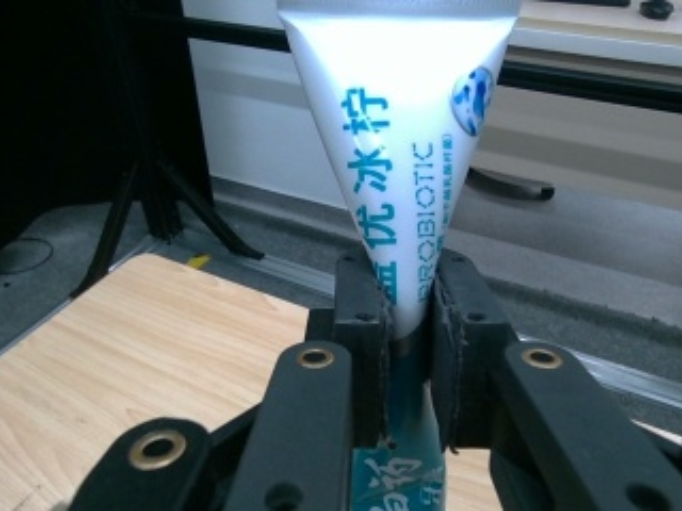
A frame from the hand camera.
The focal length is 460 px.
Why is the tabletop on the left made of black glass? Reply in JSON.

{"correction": "The tabletop on the left is not black glass; it has a light wood-grain surface."}

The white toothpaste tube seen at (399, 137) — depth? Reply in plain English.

0.08m or so.

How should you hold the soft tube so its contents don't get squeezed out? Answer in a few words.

Grip gently, with light, even pressure.

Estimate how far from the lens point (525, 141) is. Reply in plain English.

Roughly 1.23m.

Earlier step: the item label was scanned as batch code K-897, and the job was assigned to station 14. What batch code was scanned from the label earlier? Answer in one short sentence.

The scanned batch code was K-897.

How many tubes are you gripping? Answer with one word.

One

